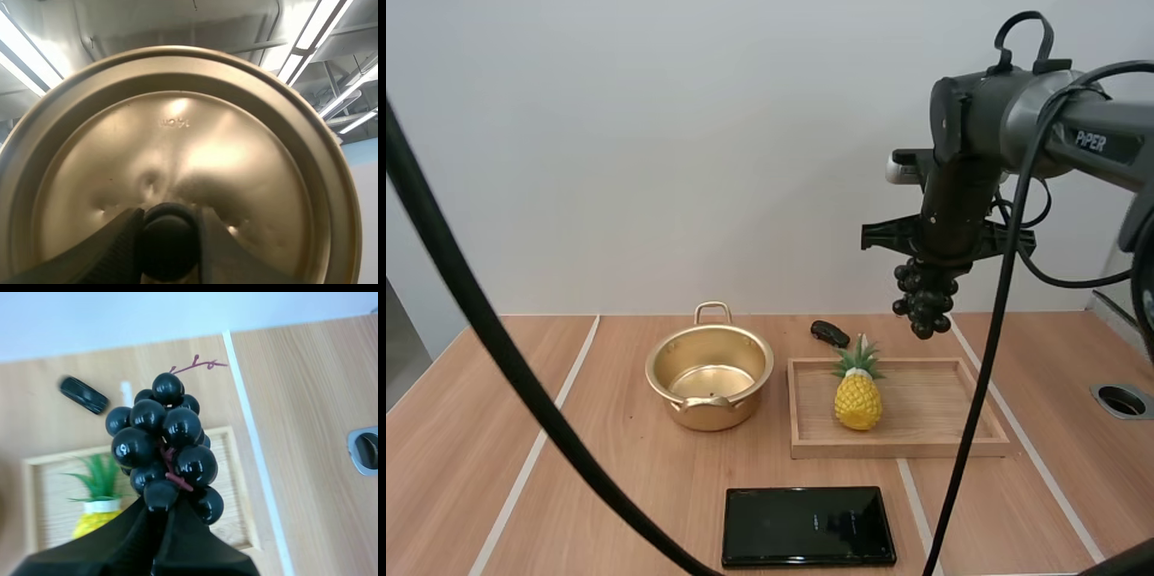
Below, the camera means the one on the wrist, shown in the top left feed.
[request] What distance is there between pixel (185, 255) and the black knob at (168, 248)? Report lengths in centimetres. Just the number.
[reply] 0.7
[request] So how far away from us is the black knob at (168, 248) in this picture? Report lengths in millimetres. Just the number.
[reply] 115
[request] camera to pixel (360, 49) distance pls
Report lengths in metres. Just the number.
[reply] 2.597
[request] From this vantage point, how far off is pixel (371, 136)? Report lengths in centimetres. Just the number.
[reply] 460.4
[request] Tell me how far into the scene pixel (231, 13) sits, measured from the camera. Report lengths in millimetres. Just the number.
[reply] 1868
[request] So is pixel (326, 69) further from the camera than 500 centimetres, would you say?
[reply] no
